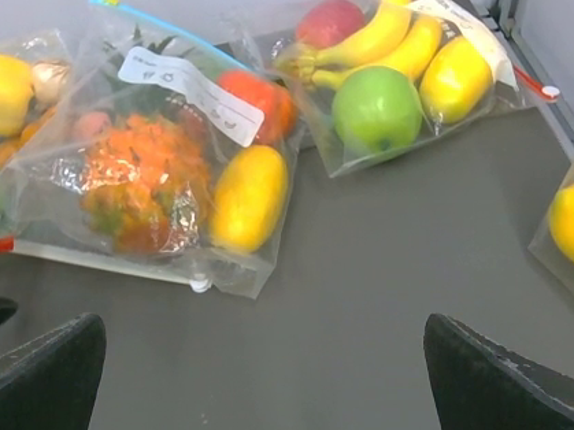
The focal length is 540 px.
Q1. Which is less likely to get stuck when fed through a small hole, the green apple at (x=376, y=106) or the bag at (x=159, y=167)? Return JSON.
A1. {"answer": "the green apple"}

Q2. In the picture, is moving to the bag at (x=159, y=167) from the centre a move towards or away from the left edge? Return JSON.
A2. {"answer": "towards"}

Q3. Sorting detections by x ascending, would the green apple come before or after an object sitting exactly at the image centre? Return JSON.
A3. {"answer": "after"}

